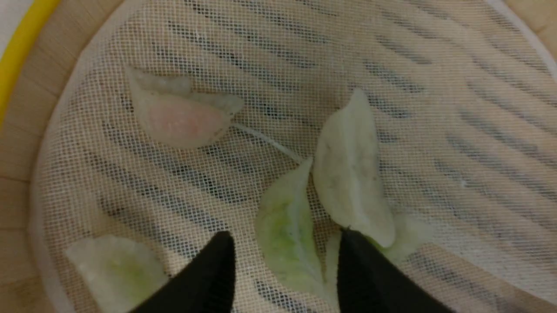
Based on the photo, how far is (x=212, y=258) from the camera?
0.312 feet

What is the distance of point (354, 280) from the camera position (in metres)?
0.097

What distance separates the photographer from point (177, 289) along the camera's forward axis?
0.081 m

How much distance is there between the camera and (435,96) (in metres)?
0.181

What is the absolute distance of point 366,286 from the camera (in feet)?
0.290

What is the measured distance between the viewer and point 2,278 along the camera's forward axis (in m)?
0.127

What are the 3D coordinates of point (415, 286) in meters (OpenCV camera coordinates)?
(0.029, 0.027, 0.084)

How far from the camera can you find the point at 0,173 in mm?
135

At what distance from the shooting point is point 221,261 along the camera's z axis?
0.309 ft

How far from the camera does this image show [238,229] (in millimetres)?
157
